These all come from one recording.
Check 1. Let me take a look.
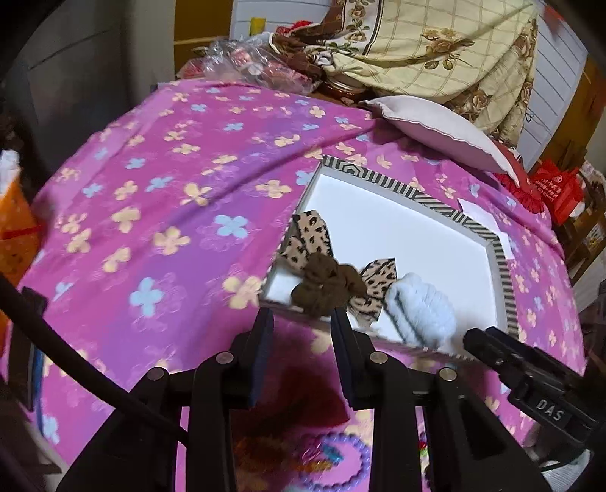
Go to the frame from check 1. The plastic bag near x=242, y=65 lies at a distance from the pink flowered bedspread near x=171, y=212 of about 71 centimetres.
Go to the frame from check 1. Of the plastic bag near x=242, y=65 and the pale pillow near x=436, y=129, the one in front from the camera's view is the pale pillow.
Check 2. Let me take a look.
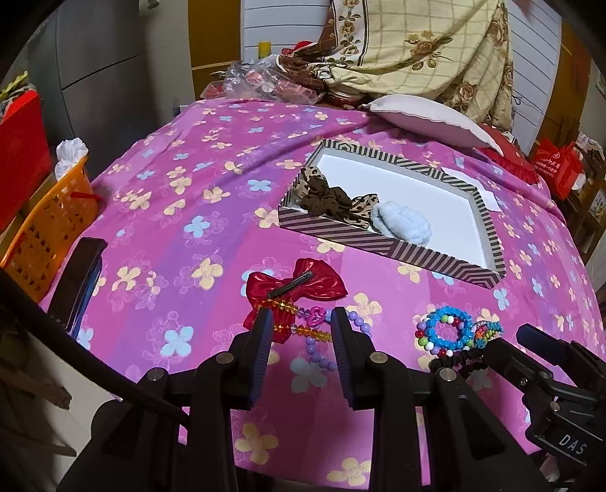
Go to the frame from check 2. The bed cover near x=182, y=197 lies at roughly 33 centimetres from the camera.
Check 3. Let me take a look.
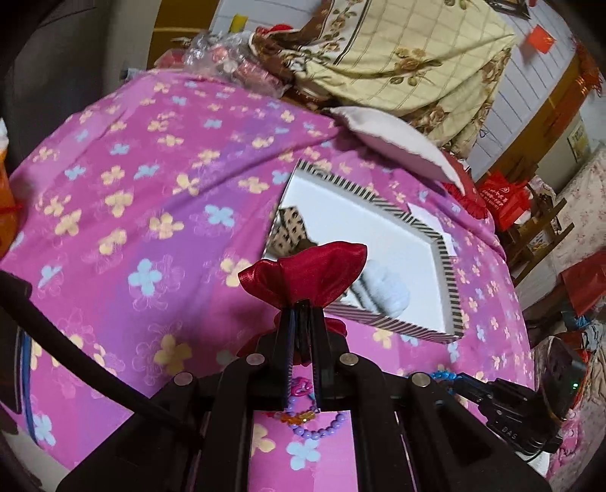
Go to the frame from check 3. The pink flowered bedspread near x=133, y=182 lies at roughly 25 centimetres from the camera.
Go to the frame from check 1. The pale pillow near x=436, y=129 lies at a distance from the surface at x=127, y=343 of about 59 centimetres.
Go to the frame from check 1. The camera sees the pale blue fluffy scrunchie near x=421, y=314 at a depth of 20 centimetres.
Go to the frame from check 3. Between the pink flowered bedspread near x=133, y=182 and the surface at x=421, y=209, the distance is 60 centimetres.
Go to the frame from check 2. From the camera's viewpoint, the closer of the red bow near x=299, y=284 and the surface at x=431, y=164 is the red bow near x=299, y=284.
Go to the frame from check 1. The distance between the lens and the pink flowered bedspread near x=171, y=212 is 24 centimetres.
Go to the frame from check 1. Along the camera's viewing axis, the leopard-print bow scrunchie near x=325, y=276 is 18 centimetres out.
